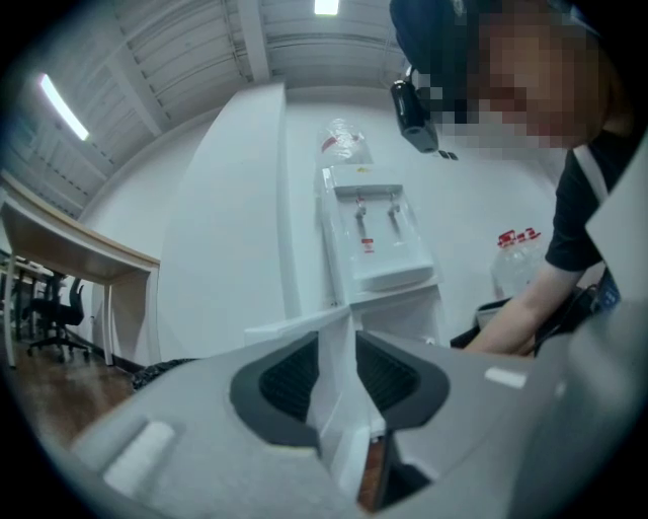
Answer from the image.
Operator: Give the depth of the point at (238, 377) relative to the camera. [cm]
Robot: 4.9 cm
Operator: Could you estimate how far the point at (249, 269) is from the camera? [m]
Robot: 0.310 m
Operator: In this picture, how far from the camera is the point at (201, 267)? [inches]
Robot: 11.9 in
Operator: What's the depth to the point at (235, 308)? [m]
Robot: 0.291 m
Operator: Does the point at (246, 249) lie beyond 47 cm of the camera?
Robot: no
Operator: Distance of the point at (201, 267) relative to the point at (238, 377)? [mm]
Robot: 368 mm
